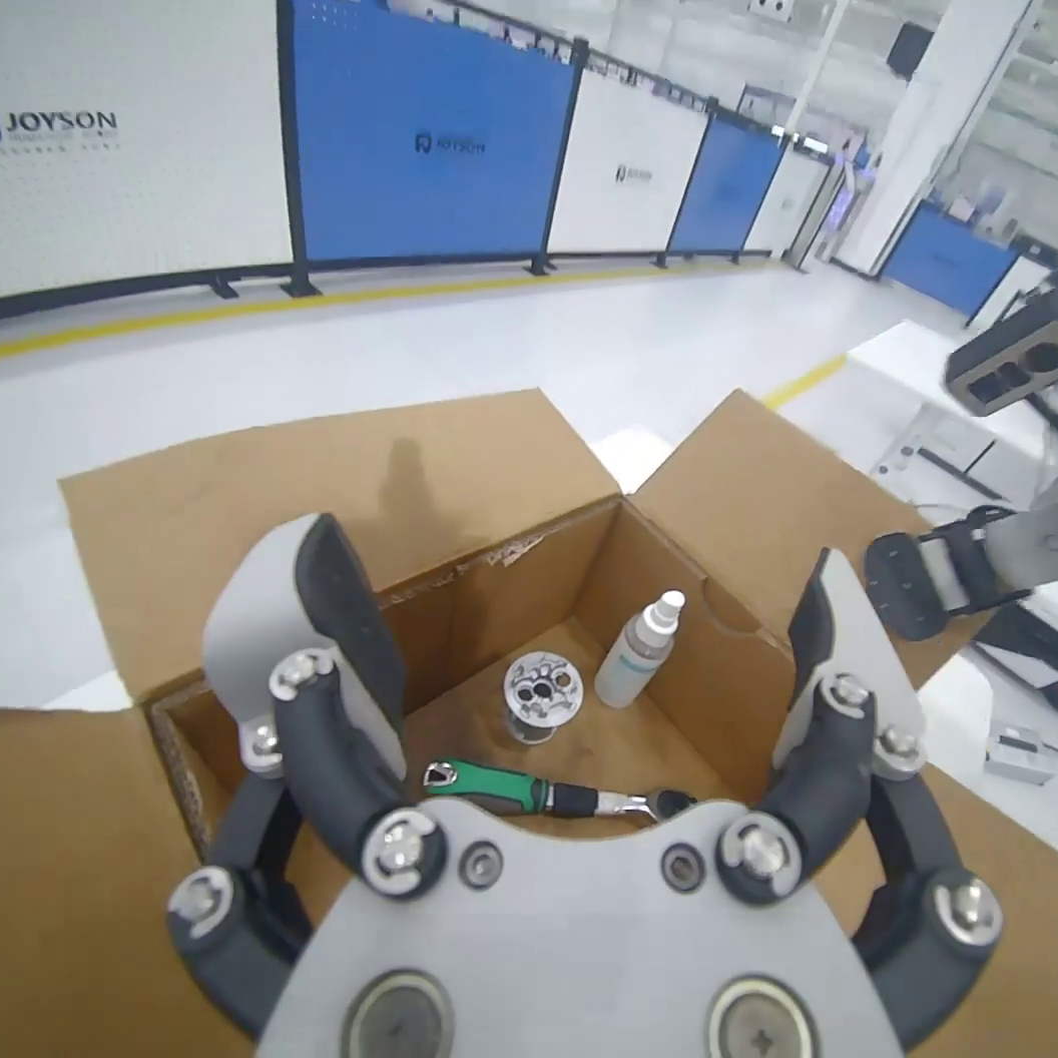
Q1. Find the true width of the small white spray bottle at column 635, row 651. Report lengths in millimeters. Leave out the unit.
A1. 38

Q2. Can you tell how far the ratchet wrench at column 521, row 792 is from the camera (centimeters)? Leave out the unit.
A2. 32.8

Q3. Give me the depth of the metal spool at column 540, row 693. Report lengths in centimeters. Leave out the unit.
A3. 35.2

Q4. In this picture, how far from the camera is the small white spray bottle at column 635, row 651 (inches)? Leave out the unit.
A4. 13.9

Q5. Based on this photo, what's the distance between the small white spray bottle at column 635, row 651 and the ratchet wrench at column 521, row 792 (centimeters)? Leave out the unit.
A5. 12.6

